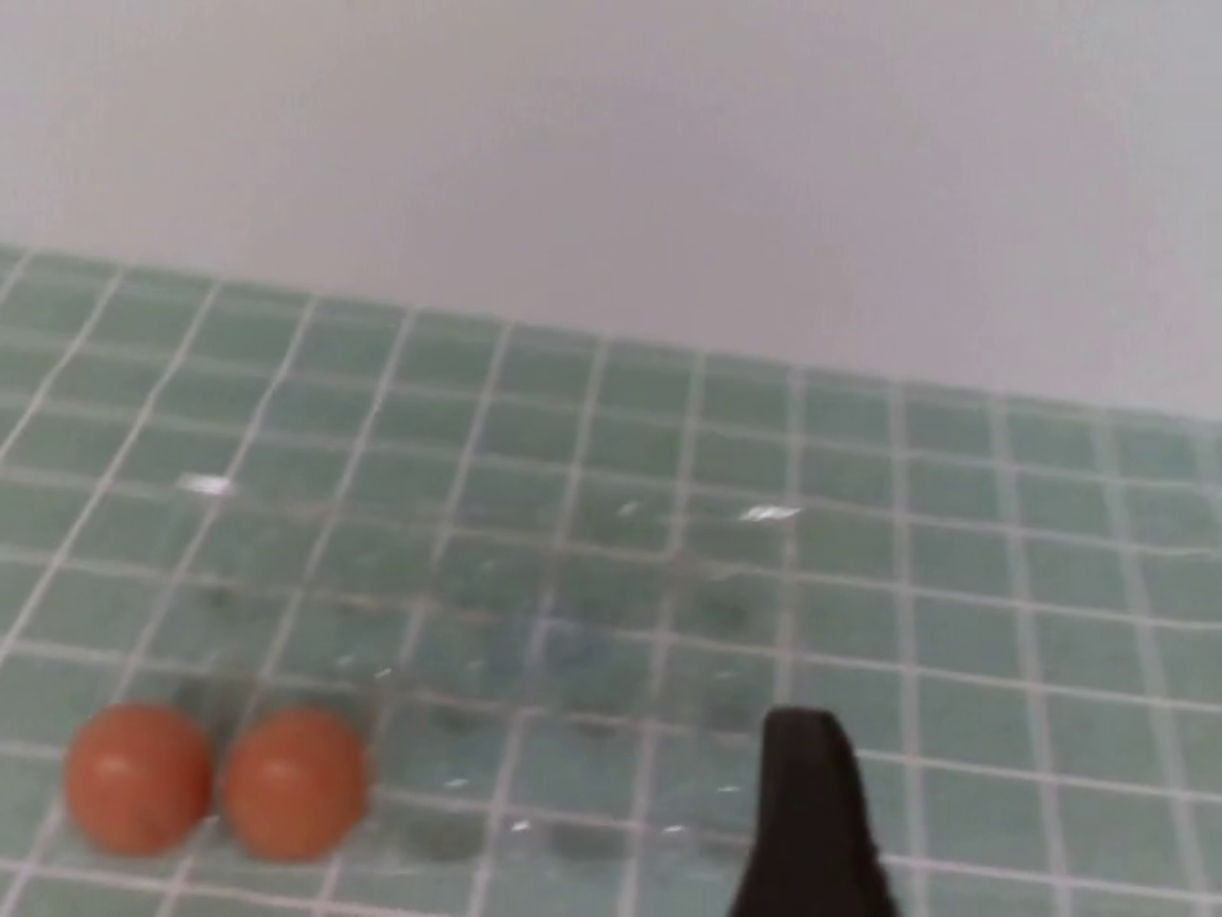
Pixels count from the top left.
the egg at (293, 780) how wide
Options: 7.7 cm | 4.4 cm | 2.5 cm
4.4 cm

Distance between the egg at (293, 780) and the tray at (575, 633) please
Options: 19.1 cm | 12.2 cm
12.2 cm

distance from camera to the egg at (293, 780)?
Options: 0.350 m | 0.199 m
0.350 m

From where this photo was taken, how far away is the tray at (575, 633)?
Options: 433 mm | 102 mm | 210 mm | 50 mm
433 mm

